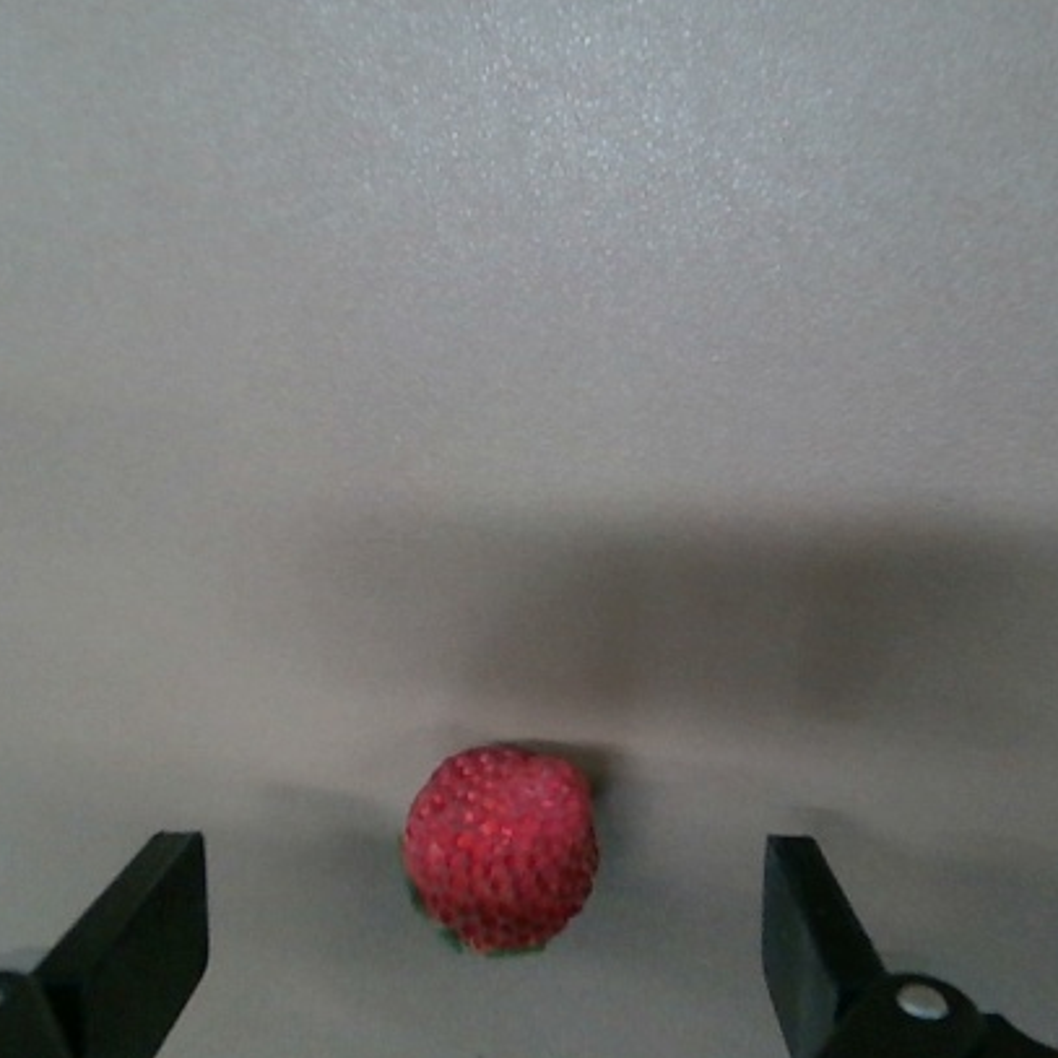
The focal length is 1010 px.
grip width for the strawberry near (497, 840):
2.9 cm
